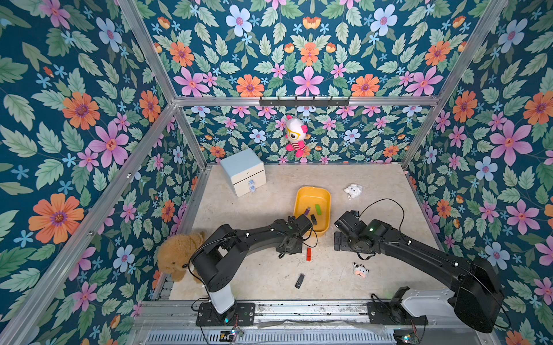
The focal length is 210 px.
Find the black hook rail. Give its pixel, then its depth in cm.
(278, 102), 93.6 cm
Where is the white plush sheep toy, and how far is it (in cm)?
(354, 191), 106.5 cm
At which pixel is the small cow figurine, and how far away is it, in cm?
(359, 270), 82.6 cm
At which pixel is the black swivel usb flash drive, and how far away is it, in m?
(298, 284), 0.811 m
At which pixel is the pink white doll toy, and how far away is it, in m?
(296, 130), 0.983 m
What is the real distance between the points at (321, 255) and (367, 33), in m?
0.873
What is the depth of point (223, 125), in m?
1.070
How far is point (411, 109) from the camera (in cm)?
100.3
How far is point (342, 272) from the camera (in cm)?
84.8
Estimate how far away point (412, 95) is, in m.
0.952
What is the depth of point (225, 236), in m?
0.490
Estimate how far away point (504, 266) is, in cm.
68.7
